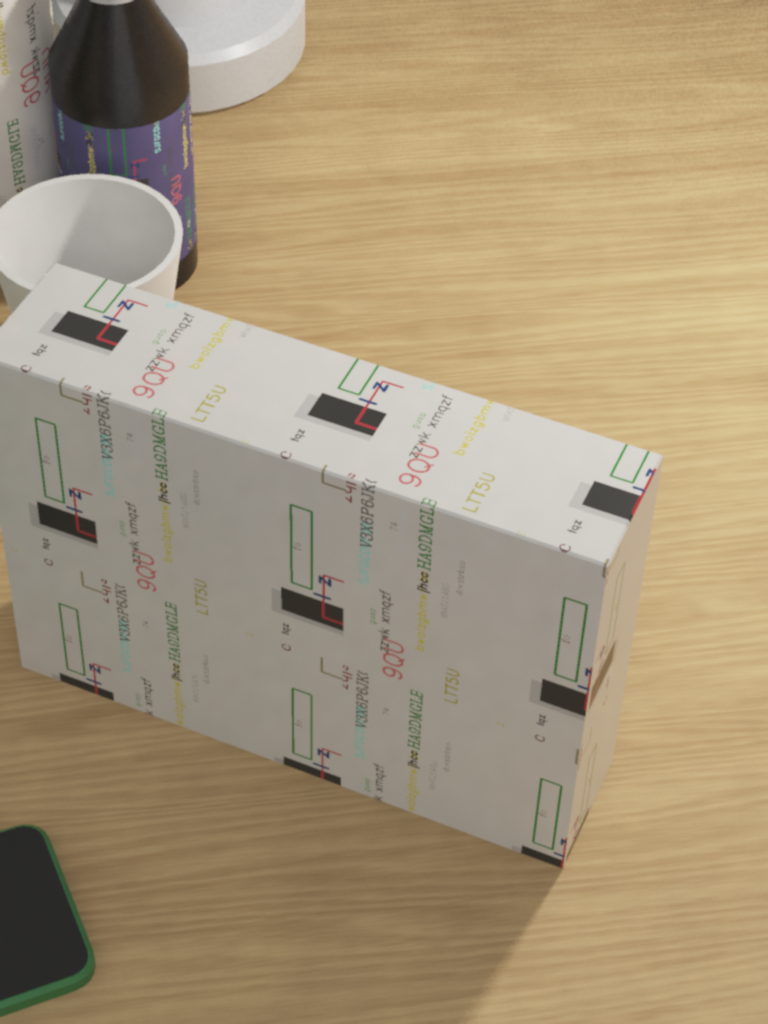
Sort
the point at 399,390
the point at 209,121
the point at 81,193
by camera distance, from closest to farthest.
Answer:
the point at 399,390 < the point at 81,193 < the point at 209,121

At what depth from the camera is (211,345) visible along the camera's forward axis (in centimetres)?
71.6

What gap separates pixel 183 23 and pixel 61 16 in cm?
6.1

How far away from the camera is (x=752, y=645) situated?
2.769 feet

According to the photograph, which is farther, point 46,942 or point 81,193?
point 81,193

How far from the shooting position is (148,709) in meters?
0.810

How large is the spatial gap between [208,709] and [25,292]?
19.2cm

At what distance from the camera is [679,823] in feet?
2.576

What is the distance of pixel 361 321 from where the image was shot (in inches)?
38.11

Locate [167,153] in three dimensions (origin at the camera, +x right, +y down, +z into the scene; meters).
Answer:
(-0.092, -0.152, 0.924)

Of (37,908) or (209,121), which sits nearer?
(37,908)

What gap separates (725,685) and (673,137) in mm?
345

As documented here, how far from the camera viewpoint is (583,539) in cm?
66.0

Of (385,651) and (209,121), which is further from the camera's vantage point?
(209,121)

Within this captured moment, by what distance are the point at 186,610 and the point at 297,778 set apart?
0.269ft

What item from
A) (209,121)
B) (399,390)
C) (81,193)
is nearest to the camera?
(399,390)

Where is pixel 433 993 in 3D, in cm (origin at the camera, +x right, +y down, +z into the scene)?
(1.7, 16.3, 73.5)

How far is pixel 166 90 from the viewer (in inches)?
35.51

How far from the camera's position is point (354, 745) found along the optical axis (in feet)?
2.530

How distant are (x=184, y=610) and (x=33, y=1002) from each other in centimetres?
14.2

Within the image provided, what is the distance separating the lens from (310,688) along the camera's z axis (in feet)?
2.489

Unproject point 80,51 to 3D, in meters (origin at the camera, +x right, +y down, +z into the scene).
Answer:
(-0.124, -0.189, 0.891)

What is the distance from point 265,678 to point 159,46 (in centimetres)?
28.7
